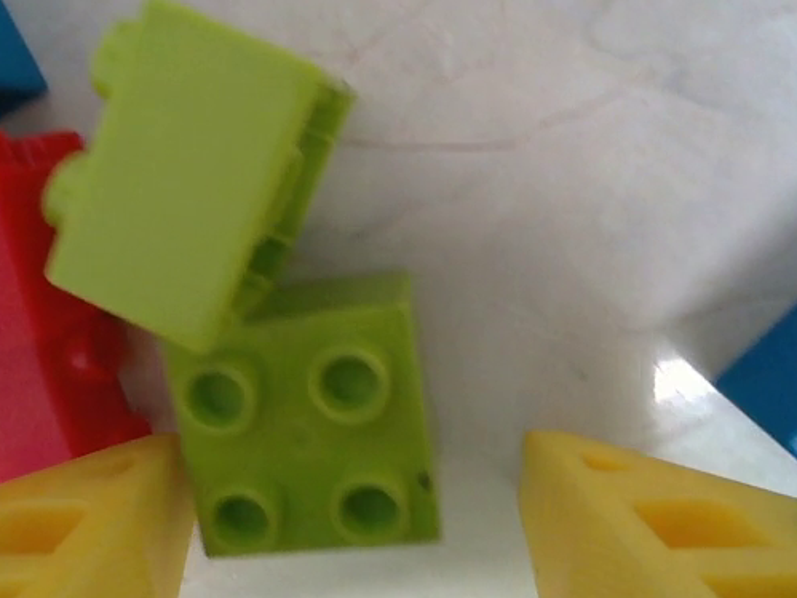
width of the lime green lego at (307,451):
3.0 centimeters
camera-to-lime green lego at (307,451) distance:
7.6 centimeters
